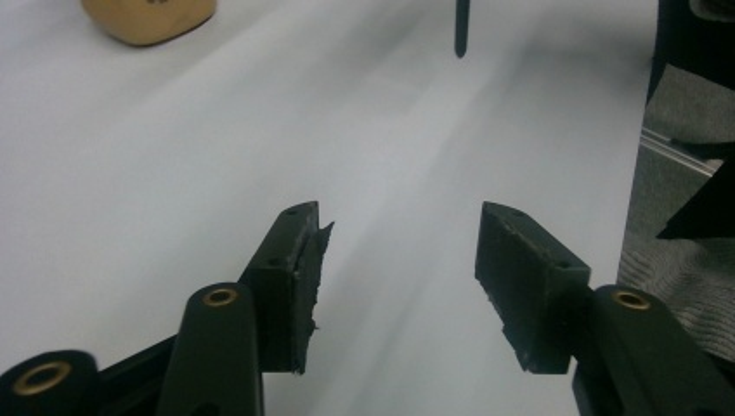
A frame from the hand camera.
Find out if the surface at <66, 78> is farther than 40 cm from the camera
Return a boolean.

False

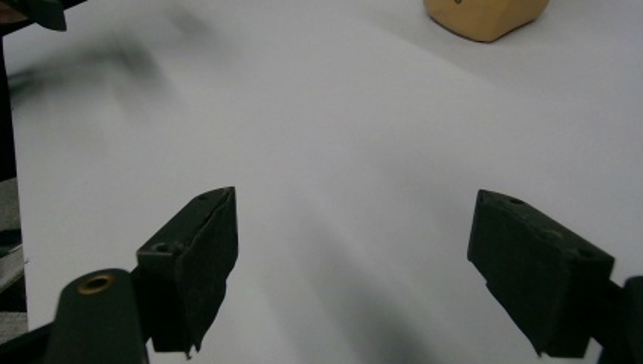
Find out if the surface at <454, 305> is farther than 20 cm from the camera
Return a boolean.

False

